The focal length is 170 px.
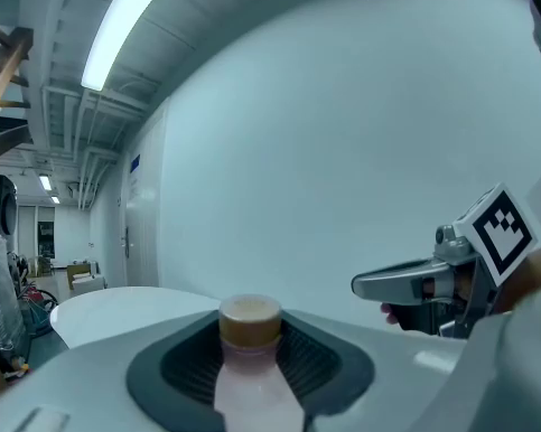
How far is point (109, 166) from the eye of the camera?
1.828 metres

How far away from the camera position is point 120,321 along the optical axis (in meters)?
0.365

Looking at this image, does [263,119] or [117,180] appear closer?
[263,119]

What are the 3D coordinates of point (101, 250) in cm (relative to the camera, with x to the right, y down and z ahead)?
(-319.8, 61.4, 222.1)

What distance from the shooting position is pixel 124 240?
130.8 cm

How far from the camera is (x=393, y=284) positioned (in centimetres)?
14.3

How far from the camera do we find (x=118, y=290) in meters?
0.608

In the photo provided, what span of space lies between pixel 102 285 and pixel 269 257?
12.037ft

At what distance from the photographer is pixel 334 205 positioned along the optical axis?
460 mm

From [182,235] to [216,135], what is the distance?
1.713 ft

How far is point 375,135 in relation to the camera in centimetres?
41.2

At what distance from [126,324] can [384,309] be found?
674 millimetres

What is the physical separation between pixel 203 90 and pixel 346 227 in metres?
1.002

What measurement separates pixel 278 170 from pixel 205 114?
0.553 meters

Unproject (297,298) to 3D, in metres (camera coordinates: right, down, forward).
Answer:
(0.087, 0.250, 0.485)

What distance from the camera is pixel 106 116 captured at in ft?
3.811

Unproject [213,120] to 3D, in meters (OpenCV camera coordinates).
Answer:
(-0.260, -0.466, 0.724)

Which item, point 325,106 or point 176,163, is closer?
point 325,106

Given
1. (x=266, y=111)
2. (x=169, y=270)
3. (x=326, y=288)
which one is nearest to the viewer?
(x=326, y=288)

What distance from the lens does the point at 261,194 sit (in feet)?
1.880

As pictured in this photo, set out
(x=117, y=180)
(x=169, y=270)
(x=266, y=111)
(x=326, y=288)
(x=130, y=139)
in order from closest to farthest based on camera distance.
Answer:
(x=326, y=288) → (x=266, y=111) → (x=169, y=270) → (x=130, y=139) → (x=117, y=180)

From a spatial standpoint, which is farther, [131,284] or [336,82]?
[131,284]

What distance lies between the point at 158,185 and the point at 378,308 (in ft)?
4.083
